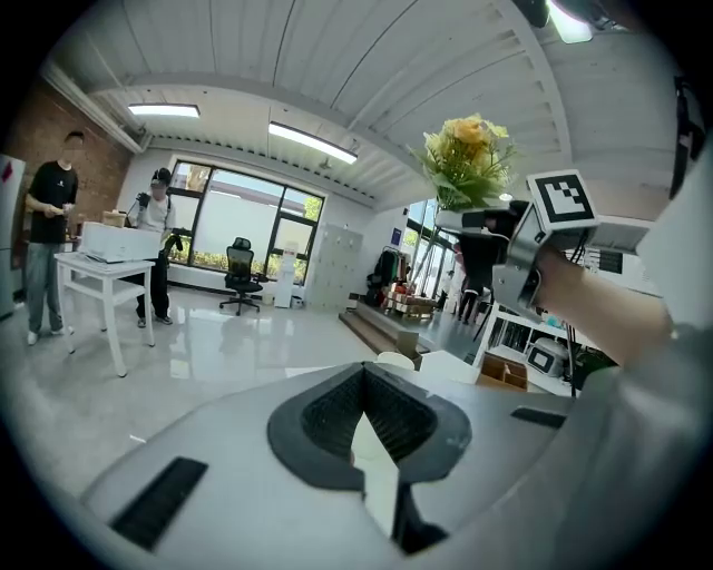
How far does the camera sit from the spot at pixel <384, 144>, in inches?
71.3 in
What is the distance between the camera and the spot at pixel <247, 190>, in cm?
284.6 cm
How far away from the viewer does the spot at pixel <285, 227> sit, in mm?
3418 mm
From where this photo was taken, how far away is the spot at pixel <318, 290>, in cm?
323.7 cm
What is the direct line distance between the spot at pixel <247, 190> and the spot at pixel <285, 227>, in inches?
44.5 in
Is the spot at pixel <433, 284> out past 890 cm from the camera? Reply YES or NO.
NO
